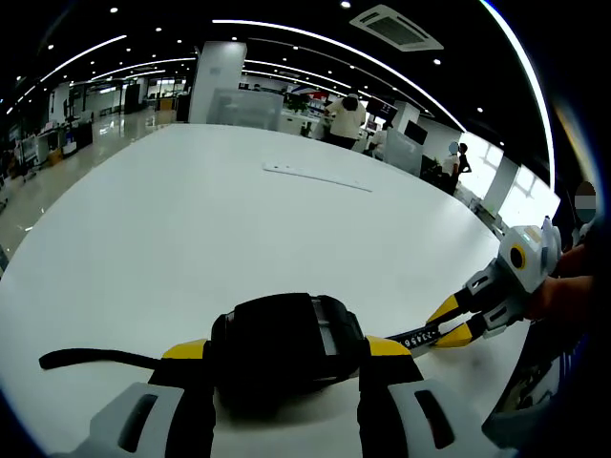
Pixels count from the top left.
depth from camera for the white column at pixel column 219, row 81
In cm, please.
356.1
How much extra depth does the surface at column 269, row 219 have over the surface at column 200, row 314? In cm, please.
13.0
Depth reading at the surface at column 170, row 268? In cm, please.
17.5
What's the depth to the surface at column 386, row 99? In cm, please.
511.0
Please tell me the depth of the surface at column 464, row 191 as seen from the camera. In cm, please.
331.6
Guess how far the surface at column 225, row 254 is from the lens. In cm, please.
21.1
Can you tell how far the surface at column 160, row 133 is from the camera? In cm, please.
54.9
